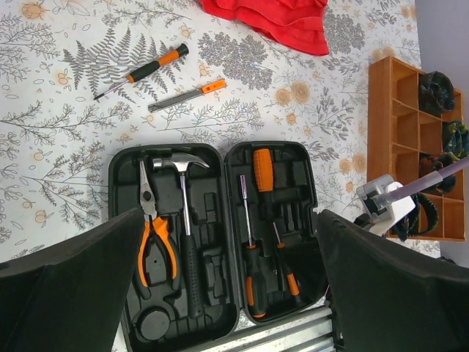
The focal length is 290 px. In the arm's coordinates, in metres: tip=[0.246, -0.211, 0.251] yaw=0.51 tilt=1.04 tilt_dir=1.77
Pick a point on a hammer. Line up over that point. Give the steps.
Hammer: pixel (187, 227)
Spot straight below the gripper: (143, 209)
Gap right in the image ≈ 0.050 m
Gap up in the image ≈ -0.022 m
Image right, in the arm's axes = (cos(yaw), sin(yaw)) = (cos(0.51), sin(0.51)) = (0.873, 0.488)
Image up, in the arm's axes = (-sin(yaw), cos(yaw)) = (-0.488, 0.873)
Move = gap right × image right + gap up × image up = 0.050 × (0.873, 0.488) + (-0.022) × (-0.488, 0.873) = (0.054, 0.005) m
Target = tip + move = (0.246, -0.211) + (0.054, 0.005) = (0.300, -0.206) m
Length of the move = √(0.054² + 0.005²) = 0.054 m
Lined up before moving (within 0.02 m)? 0.054 ≥ 0.02, so no
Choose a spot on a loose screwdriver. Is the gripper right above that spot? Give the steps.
Loose screwdriver: pixel (143, 70)
Spot straight below the gripper: (143, 209)
Gap right in the image ≈ -0.009 m
Gap up in the image ≈ 0.179 m
Image right, in the arm's axes = (cos(yaw), sin(yaw)) = (cos(0.51), sin(0.51)) = (0.873, 0.488)
Image up, in the arm's axes = (-sin(yaw), cos(yaw)) = (-0.488, 0.873)
Move = gap right × image right + gap up × image up = -0.009 × (0.873, 0.488) + 0.179 × (-0.488, 0.873) = (-0.095, 0.152) m
Target = tip + move = (0.246, -0.211) + (-0.095, 0.152) = (0.151, -0.059) m
Length of the move = √((-0.095)² + 0.152²) = 0.179 m
Lined up (within 0.02 m)? 0.179 ≥ 0.02, so no
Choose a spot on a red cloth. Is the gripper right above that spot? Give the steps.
Red cloth: pixel (286, 18)
Spot straight below the gripper: (143, 209)
Gap right in the image ≈ 0.218 m
Gap up in the image ≈ 0.320 m
Image right, in the arm's axes = (cos(yaw), sin(yaw)) = (cos(0.51), sin(0.51)) = (0.873, 0.488)
Image up, in the arm's axes = (-sin(yaw), cos(yaw)) = (-0.488, 0.873)
Move = gap right × image right + gap up × image up = 0.218 × (0.873, 0.488) + 0.320 × (-0.488, 0.873) = (0.034, 0.386) m
Target = tip + move = (0.246, -0.211) + (0.034, 0.386) = (0.280, 0.175) m
Length of the move = √(0.034² + 0.386²) = 0.387 m
Lined up (within 0.02 m)? 0.387 ≥ 0.02, so no
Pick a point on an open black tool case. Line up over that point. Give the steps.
Open black tool case: pixel (293, 198)
Spot straight below the gripper: (143, 209)
Gap right in the image ≈ 0.226 m
Gap up in the image ≈ 0.018 m
Image right, in the arm's axes = (cos(yaw), sin(yaw)) = (cos(0.51), sin(0.51)) = (0.873, 0.488)
Image up, in the arm's axes = (-sin(yaw), cos(yaw)) = (-0.488, 0.873)
Move = gap right × image right + gap up × image up = 0.226 × (0.873, 0.488) + 0.018 × (-0.488, 0.873) = (0.189, 0.126) m
Target = tip + move = (0.246, -0.211) + (0.189, 0.126) = (0.435, -0.085) m
Length of the move = √(0.189² + 0.126²) = 0.227 m
Lined up before moving (within 0.02 m)? 0.227 ≥ 0.02, so no
